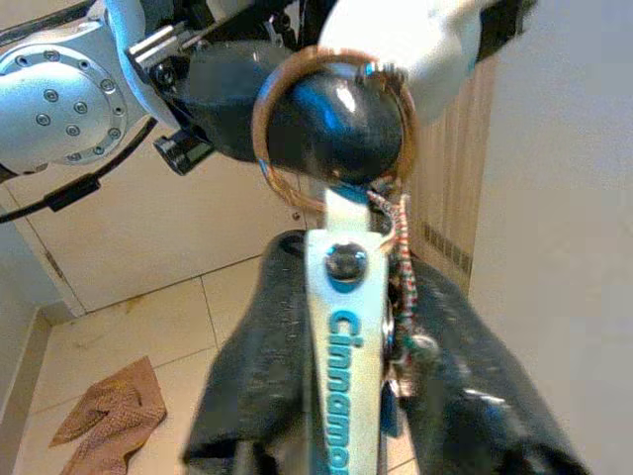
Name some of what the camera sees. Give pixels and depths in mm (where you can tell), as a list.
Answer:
- white printed tag [342, 328]: 67 mm
- brass ring [332, 129]

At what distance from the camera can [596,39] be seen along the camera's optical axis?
0.43 m

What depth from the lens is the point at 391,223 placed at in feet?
0.23

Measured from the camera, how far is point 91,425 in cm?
107.2

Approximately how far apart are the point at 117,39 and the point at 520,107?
0.56 meters

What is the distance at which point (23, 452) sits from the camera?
1.03m

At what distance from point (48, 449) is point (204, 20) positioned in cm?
127.1

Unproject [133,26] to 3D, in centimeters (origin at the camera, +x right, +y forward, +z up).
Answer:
(-5.7, 12.7, 6.6)

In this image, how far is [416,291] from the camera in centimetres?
7.0

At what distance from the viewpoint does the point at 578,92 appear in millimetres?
464

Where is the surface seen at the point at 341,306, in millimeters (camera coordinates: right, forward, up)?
(5, 66, -12)

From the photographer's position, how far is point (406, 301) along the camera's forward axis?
0.07 meters

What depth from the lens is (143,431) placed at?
3.356 feet

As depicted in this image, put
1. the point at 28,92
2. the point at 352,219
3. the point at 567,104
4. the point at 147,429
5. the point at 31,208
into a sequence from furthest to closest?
the point at 147,429, the point at 567,104, the point at 31,208, the point at 28,92, the point at 352,219

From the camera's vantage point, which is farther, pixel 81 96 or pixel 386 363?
pixel 81 96

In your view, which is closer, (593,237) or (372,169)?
(372,169)

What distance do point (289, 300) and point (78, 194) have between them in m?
0.21
